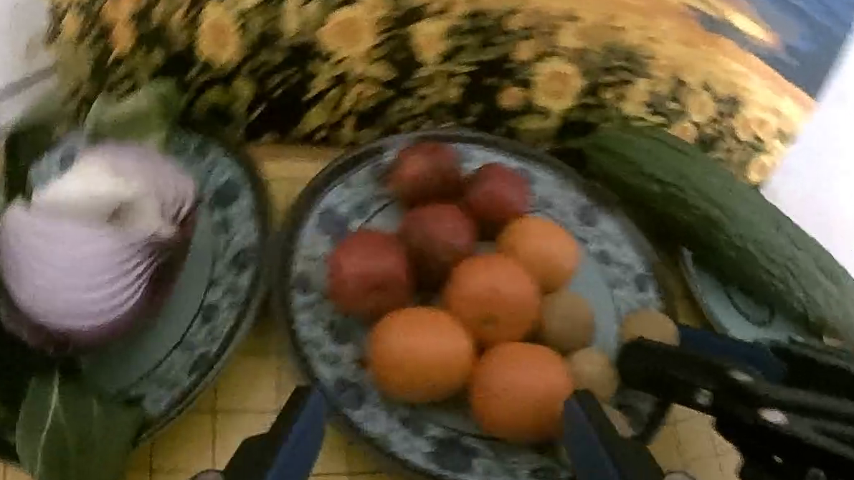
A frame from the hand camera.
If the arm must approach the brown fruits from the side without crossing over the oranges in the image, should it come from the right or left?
right
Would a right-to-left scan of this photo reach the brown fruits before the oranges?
yes
